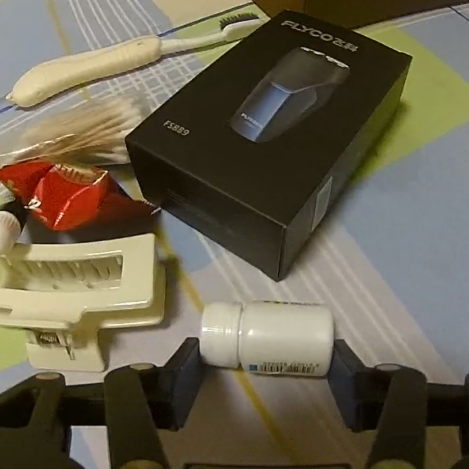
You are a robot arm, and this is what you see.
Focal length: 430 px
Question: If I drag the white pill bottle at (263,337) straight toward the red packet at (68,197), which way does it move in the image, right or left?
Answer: left

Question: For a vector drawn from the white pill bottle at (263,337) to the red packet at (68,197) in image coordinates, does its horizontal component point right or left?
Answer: left

